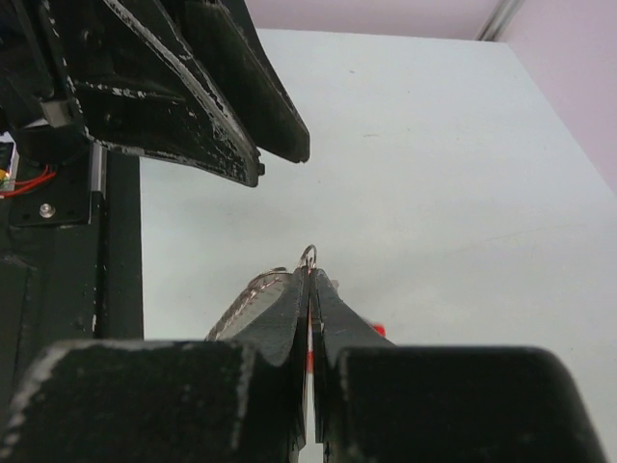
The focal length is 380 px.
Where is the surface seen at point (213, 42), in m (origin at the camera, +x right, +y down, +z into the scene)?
(-0.038, -0.074, 0.144)

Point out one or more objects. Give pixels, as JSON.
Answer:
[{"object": "small metal ring", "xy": [308, 256]}, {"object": "red keyring", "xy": [309, 359]}, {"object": "silvery coil chain", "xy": [249, 294]}]

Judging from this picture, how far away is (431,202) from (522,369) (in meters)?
0.501

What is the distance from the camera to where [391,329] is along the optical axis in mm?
408

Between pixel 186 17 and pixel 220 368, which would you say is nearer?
pixel 220 368

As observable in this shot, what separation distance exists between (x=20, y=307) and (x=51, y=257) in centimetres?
5.3

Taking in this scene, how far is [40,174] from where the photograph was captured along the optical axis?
402 mm

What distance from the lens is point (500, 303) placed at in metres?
0.452

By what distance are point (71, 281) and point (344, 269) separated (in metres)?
0.279

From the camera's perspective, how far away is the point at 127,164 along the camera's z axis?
0.448 metres

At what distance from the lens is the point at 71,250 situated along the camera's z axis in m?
0.376

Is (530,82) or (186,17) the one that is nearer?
(186,17)

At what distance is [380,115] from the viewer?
1.888ft

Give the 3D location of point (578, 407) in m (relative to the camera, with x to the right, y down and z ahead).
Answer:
(0.022, 0.015, 0.031)

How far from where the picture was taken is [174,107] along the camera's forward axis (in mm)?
133

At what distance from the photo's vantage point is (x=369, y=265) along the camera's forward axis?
17.39 inches

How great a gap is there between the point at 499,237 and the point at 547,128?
0.930ft

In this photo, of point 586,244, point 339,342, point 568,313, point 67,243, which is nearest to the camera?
point 339,342
